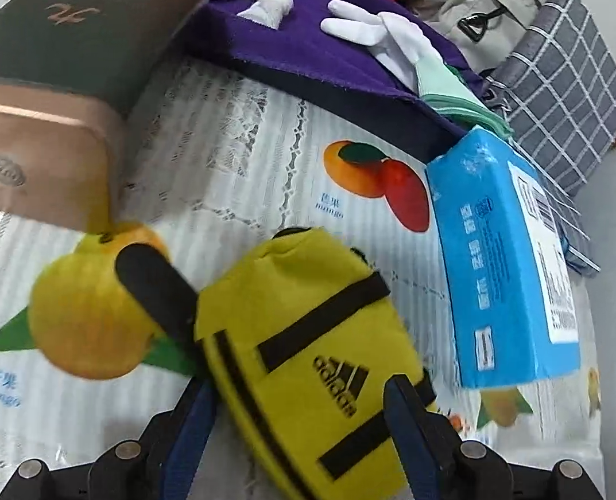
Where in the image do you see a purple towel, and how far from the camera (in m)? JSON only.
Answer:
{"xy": [306, 47], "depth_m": 0.174}

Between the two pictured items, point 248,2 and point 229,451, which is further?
point 248,2

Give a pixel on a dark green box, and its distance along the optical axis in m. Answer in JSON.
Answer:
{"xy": [76, 42], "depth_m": 0.076}

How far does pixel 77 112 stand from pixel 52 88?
0.013 meters

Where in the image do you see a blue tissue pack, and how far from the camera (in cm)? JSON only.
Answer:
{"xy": [506, 266], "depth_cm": 17.0}

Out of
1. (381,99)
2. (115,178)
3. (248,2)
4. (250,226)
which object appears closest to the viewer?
(115,178)

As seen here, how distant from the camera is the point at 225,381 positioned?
10.7 cm

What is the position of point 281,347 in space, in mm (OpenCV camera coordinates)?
(-9, 32, 114)

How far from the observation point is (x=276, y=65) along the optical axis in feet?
0.573

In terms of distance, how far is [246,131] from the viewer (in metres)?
0.176

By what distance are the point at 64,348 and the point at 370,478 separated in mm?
122

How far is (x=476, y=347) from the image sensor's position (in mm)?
179

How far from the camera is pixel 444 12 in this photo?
32.0 cm

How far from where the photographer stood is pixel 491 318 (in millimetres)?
173

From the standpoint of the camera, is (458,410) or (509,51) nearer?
(458,410)

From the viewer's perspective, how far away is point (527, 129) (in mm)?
349

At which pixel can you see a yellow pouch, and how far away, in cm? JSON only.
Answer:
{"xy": [306, 368], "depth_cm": 11.5}

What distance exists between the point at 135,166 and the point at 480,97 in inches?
13.21

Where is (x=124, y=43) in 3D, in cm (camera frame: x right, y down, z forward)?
(-5.5, -6.6, 8.5)

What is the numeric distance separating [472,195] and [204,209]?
0.507 ft

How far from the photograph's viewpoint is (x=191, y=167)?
0.154 meters
